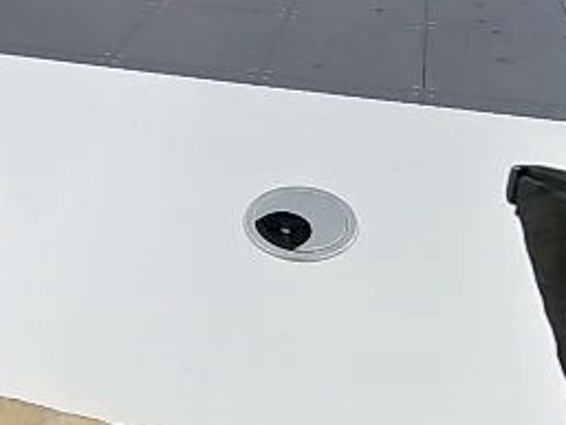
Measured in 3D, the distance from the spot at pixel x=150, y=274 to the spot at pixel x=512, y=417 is 0.16 metres.
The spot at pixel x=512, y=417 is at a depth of 0.26 metres.
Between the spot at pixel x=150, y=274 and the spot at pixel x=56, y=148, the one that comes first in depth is the spot at pixel x=150, y=274.
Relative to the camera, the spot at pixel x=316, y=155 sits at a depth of 0.38 metres.
